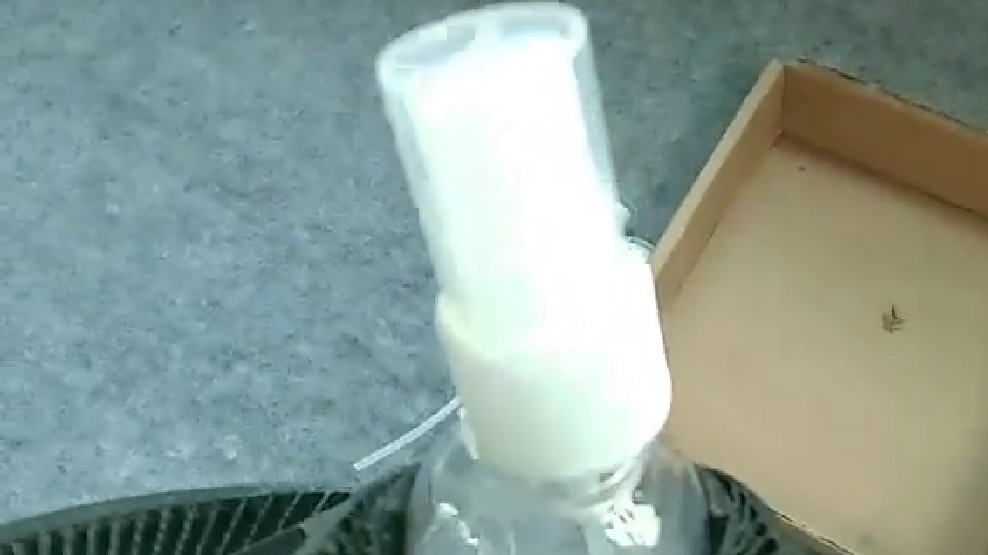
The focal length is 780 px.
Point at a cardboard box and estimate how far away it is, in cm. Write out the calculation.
Location: (885, 278)
Endpoints: (810, 538), (976, 131)
Size in the image = √((976 − 810)² + (538 − 131)²) = 440 px
Physical size ≈ 15.3 cm
Distance = focal length × physical size / size in the image = 780 × 15.3 / 440 = 27.1 cm
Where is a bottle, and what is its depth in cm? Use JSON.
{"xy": [561, 548], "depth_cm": 10.2}
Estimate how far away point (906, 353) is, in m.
0.29
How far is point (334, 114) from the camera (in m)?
0.35
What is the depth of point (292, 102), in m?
0.36
